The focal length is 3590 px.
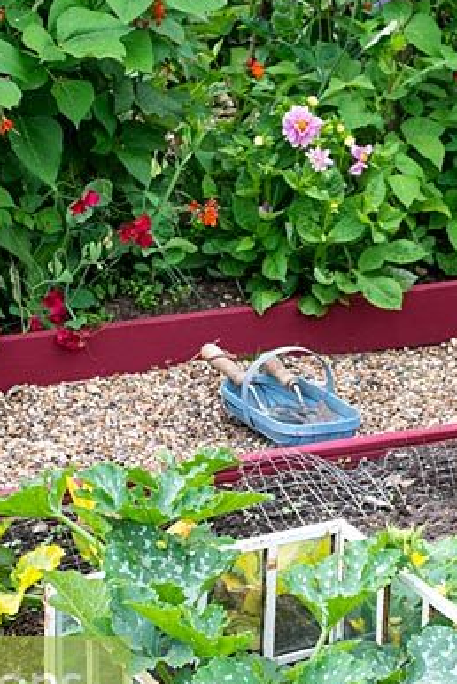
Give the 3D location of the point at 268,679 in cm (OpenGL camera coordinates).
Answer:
(6, -48, -509)

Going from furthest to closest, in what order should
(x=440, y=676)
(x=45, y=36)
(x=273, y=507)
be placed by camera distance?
(x=45, y=36), (x=273, y=507), (x=440, y=676)

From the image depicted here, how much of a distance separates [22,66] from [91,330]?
2.46 ft

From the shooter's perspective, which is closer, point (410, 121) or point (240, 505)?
point (240, 505)

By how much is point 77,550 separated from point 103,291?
2466 mm

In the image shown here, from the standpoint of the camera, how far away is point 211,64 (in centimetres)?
967

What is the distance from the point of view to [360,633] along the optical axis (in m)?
5.54

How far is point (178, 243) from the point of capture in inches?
342

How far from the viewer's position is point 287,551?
18.7ft

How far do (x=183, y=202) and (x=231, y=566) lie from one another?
12.9 ft

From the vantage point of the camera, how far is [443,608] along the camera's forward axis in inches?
208

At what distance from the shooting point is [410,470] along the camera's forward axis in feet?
22.8

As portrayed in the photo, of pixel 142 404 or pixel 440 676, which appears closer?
pixel 440 676

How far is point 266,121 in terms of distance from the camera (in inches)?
353

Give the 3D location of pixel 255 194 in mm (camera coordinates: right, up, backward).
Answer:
(68, 365, -8865)

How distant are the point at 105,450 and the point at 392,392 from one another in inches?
39.8

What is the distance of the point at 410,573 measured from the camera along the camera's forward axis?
5.43m

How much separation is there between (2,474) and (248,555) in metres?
1.98

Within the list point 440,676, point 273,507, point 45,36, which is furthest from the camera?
point 45,36

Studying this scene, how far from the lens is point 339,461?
7.04 meters

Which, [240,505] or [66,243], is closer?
[240,505]

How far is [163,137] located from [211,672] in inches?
162

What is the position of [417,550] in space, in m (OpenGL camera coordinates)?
(0.29, -0.32, -5.58)
